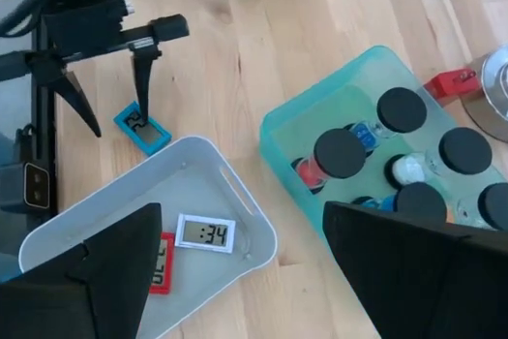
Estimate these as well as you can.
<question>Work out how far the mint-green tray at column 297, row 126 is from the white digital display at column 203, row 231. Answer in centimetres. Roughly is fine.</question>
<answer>18 cm</answer>
